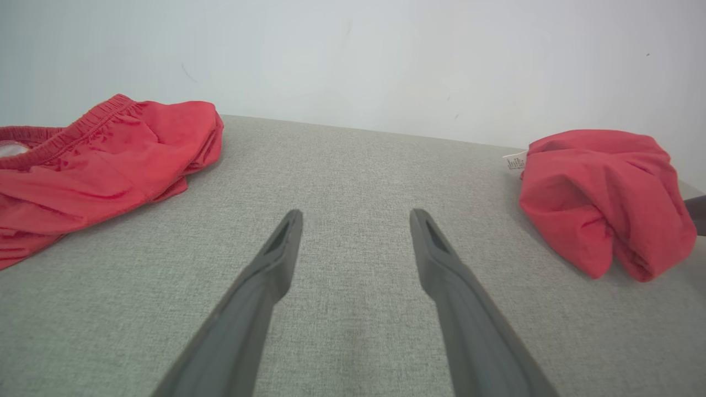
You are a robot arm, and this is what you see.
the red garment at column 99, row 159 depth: 8.6 inches
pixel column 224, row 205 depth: 9.1 inches
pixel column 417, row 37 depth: 20.1 inches
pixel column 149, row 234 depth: 7.9 inches
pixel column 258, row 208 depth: 9.2 inches
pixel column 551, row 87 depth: 22.4 inches
